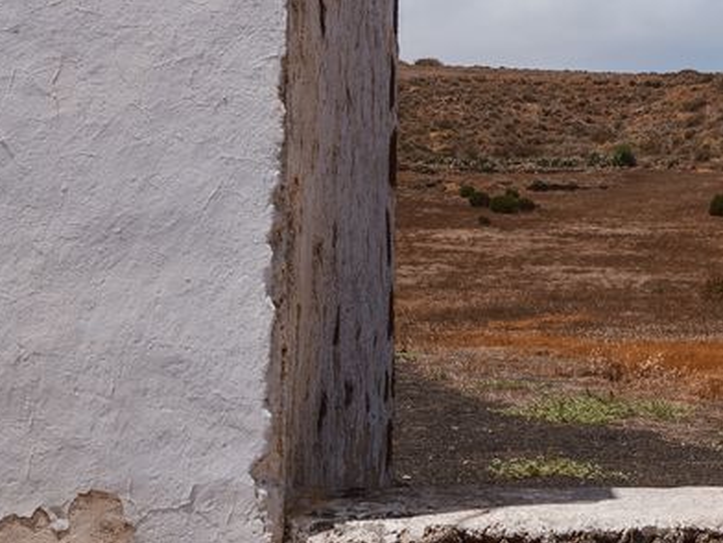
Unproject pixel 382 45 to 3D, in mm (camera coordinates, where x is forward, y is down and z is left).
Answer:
(7534, -1072, -102)

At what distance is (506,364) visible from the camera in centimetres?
1861

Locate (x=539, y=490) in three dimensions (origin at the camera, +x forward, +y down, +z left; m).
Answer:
(4.90, 0.68, -0.55)

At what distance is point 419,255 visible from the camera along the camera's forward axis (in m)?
40.4

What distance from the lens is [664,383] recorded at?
1670 centimetres

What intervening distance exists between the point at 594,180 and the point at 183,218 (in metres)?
59.2

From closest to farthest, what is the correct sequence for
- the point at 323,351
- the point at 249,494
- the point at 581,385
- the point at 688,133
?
the point at 249,494 < the point at 323,351 < the point at 581,385 < the point at 688,133

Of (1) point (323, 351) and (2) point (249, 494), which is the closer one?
(2) point (249, 494)

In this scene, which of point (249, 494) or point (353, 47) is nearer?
point (249, 494)

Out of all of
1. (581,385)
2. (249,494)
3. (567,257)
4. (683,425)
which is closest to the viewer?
(249,494)

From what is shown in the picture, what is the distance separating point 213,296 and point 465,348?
16647 mm

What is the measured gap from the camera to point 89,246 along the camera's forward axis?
172 inches

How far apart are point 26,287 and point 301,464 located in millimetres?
1076

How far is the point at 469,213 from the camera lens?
5142 cm

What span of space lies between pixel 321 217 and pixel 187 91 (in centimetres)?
115

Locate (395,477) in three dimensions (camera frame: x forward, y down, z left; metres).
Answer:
(9.58, 1.23, -0.21)

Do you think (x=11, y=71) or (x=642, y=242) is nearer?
(x=11, y=71)

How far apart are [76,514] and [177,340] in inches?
20.8

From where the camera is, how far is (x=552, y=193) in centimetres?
5775

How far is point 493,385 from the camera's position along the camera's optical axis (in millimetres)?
16384

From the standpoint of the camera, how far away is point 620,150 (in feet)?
232

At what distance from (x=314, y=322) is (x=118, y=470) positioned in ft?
3.74

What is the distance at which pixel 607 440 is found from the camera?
40.6 feet
